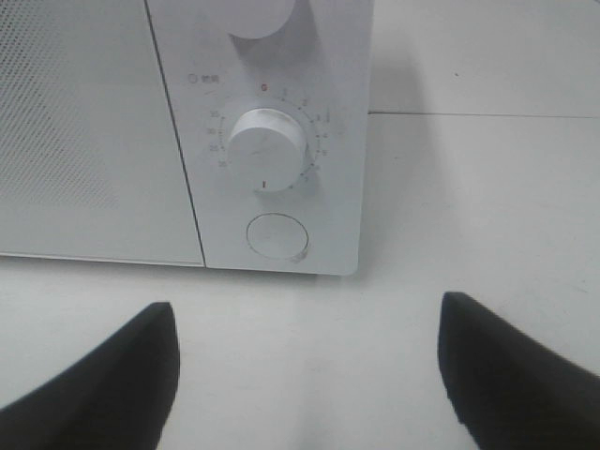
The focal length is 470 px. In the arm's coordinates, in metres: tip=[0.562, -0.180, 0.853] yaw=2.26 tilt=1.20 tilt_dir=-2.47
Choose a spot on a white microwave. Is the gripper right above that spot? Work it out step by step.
White microwave: pixel (178, 131)
Spot straight below the gripper: below the image
Error right in the image ≈ -0.057 m
Error up in the image ≈ 0.131 m
Image right, in the arm's axes = (cos(yaw), sin(yaw)) = (cos(2.26), sin(2.26)) = (-0.636, 0.772)
Image up, in the arm's axes = (-sin(yaw), cos(yaw)) = (-0.772, -0.636)
Move = error right * image right + error up * image up = -0.057 * (-0.636, 0.772) + 0.131 * (-0.772, -0.636) = (-0.065, -0.127) m
Target = tip + move = (0.562, -0.180) + (-0.065, -0.127) = (0.497, -0.307) m
Length of the move = sqrt((-0.065)^2 + (-0.127)^2) = 0.143 m
Lined up (within 0.02 m)? 0.143 >= 0.02, so no
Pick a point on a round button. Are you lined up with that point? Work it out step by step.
Round button: pixel (276, 236)
Spot straight below the gripper: below the image
Error right in the image ≈ -0.007 m
Error up in the image ≈ 0.117 m
Image right, in the arm's axes = (cos(yaw), sin(yaw)) = (cos(2.26), sin(2.26)) = (-0.636, 0.772)
Image up, in the arm's axes = (-sin(yaw), cos(yaw)) = (-0.772, -0.636)
Move = error right * image right + error up * image up = -0.007 * (-0.636, 0.772) + 0.117 * (-0.772, -0.636) = (-0.086, -0.080) m
Target = tip + move = (0.562, -0.180) + (-0.086, -0.080) = (0.476, -0.260) m
Length of the move = sqrt((-0.086)^2 + (-0.080)^2) = 0.117 m
Lined up (within 0.02 m)? 0.117 >= 0.02, so no
